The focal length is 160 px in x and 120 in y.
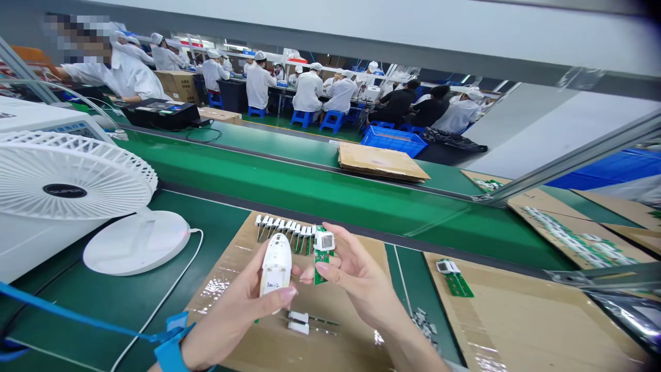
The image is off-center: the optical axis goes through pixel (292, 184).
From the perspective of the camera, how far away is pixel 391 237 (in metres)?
0.442

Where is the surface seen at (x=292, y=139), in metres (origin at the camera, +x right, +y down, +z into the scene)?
(-0.001, -0.383, 1.034)

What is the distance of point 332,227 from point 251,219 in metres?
0.254

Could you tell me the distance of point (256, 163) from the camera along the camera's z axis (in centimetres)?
65.9

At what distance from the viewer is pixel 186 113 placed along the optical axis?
861 millimetres

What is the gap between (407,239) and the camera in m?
0.445

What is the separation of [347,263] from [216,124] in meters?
1.207

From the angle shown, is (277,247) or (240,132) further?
(240,132)

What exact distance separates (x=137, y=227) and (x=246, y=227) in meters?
0.242

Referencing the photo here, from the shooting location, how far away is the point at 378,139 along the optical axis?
1720 mm

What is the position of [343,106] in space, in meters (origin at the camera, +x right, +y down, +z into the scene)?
(0.958, -1.942, 3.025)

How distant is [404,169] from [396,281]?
564 millimetres

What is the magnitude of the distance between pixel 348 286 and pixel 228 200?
41.2 centimetres

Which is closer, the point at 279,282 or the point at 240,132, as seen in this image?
the point at 279,282

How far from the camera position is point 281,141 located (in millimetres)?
980

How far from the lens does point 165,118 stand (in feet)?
2.573

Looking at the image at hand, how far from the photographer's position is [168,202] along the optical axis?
1.602 feet

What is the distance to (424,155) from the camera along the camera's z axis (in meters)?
1.748

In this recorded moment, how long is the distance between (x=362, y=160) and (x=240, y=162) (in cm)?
52.4

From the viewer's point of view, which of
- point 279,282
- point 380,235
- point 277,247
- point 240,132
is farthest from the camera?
point 240,132

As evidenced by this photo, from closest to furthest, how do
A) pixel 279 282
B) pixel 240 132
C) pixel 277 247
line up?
1. pixel 279 282
2. pixel 277 247
3. pixel 240 132

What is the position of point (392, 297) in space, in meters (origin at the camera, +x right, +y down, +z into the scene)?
(0.108, 0.163, 0.175)
